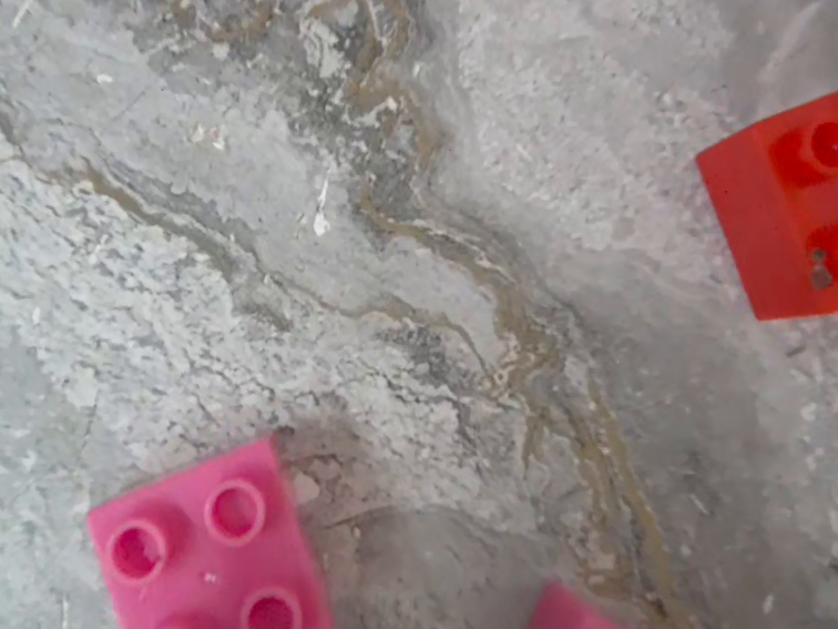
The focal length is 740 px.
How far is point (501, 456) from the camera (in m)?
0.140
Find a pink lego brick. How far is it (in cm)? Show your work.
Pixel: (208, 562)
Opposite edges: (117, 612), (306, 542)
Span in the image = √((306 − 117)² + (612 − 542)²) = 202 px
Real span ≈ 3.2 cm
Distance = focal length × real span / span in the image = 740 × 3.2 / 202 = 11.7 cm
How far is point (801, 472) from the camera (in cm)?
13.9
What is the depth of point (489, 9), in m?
0.147
